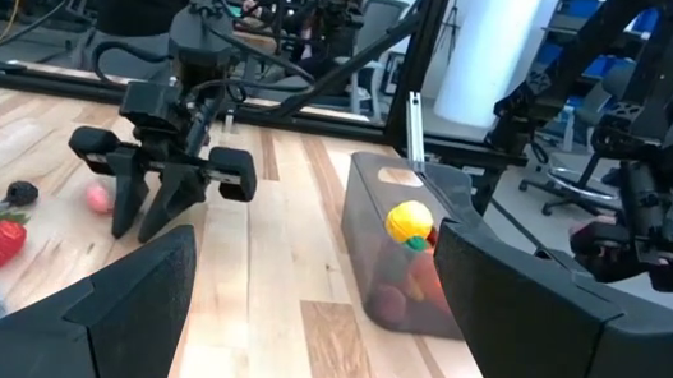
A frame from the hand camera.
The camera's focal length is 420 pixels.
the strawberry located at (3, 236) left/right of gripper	Left.
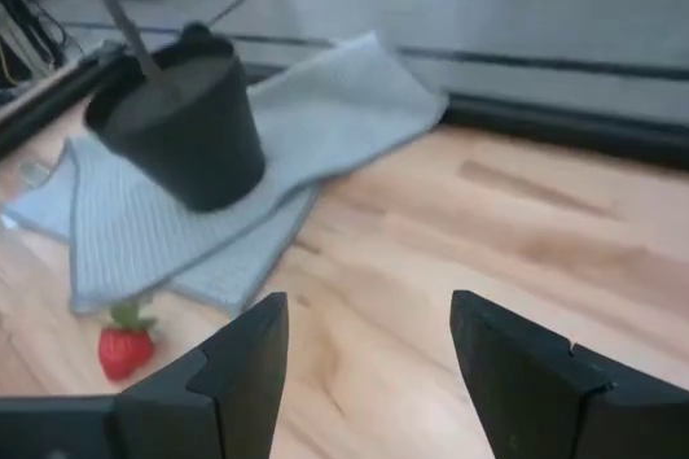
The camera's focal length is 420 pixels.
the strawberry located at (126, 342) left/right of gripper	Left.
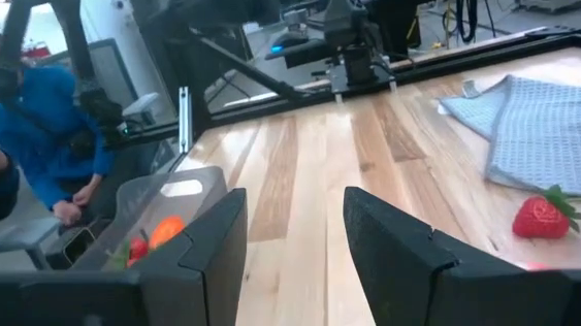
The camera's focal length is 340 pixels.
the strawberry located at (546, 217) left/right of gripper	Right.
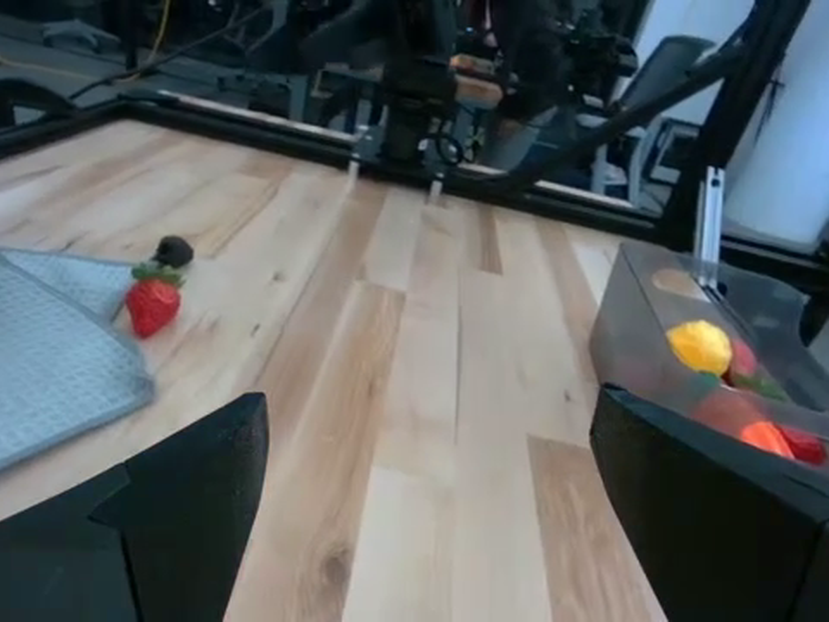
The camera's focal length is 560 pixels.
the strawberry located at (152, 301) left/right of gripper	Left.
